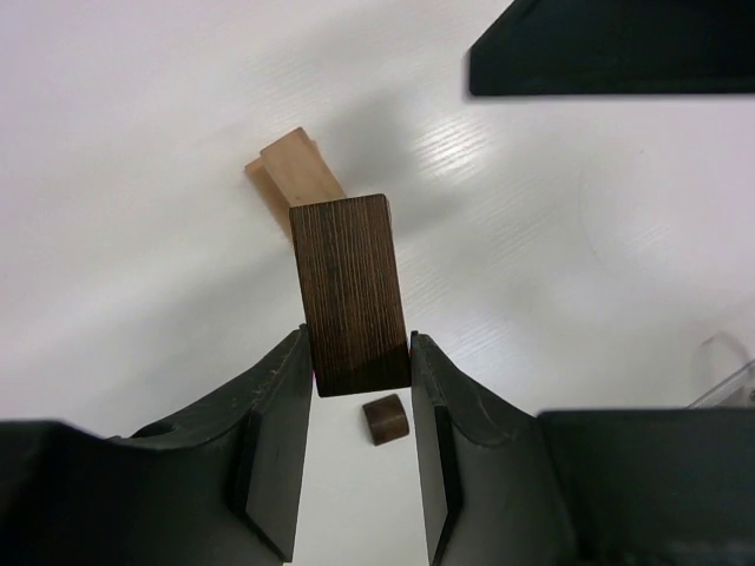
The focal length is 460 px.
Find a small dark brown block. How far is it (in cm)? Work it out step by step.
Location: (386, 418)
Endpoints: (379, 400), (393, 439)
Span in pixels = √((393 - 379)² + (439 - 400)²) = 41 px
Real span ≈ 3.2 cm
Depth = focal length · real span / span in pixels = 460 · 3.2 / 41 = 35.9 cm
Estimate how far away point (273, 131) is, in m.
0.34
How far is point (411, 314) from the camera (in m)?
0.37
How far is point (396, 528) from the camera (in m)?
0.38
